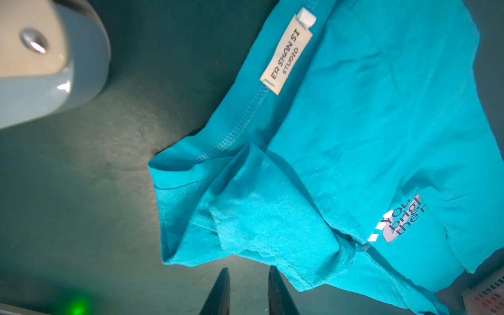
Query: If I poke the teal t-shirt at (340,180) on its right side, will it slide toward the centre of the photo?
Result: yes
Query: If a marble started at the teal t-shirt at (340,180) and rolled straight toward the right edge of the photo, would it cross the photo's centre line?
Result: no
